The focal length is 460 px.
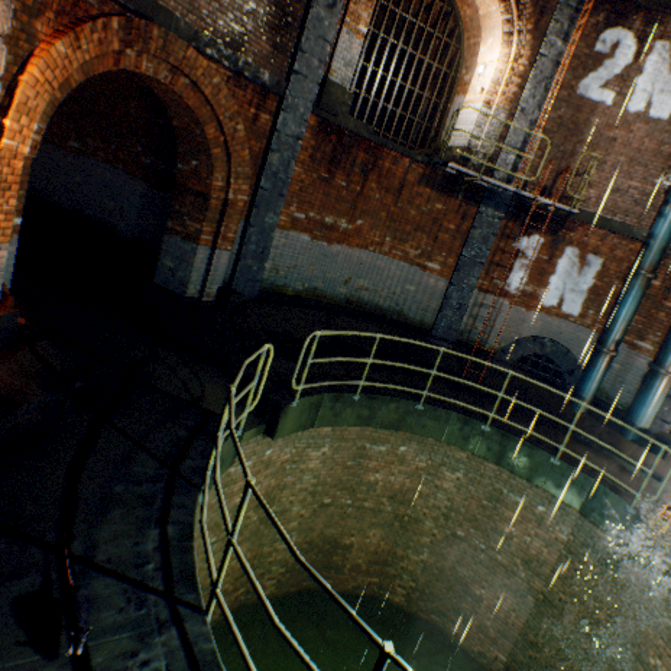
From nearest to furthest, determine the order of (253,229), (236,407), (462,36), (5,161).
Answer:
(5,161), (236,407), (253,229), (462,36)

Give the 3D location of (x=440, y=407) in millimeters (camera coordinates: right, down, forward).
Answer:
(2169, 1437, 9304)

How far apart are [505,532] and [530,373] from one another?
164 inches

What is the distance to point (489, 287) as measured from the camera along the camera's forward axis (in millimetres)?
11882

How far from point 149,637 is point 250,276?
748 cm

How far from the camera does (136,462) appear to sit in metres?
5.20

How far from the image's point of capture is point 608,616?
814 centimetres

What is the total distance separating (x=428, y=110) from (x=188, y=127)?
7697mm

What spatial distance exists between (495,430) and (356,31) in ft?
28.2

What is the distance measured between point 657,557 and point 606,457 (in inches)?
92.8

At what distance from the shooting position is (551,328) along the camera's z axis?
11599mm

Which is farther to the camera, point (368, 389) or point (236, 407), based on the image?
point (368, 389)

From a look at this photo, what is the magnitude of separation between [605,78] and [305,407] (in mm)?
10324

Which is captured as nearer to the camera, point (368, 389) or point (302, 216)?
point (368, 389)

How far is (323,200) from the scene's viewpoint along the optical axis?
1052cm

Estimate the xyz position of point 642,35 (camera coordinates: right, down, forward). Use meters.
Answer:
(7.15, -6.98, 9.75)

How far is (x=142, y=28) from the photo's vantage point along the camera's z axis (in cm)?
650

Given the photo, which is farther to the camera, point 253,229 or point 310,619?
point 310,619

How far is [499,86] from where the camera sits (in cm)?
1055

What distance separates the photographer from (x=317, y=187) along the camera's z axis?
10318 millimetres

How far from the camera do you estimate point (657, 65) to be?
32.0ft

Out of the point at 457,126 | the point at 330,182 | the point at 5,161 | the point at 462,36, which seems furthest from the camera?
the point at 462,36

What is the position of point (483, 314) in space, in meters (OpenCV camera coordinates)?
(4.03, -0.58, 12.08)
